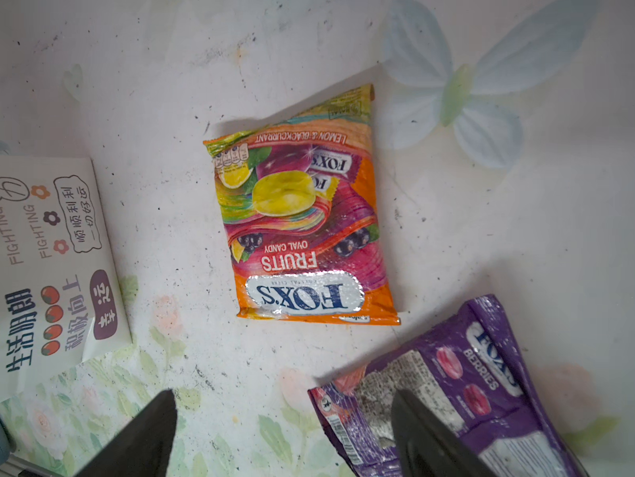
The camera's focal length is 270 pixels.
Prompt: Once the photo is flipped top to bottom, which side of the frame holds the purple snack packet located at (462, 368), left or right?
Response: Right

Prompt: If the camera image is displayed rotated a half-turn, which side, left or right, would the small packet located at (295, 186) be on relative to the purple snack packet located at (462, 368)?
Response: Right

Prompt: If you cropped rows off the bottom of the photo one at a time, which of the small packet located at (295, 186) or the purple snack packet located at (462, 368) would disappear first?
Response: The purple snack packet

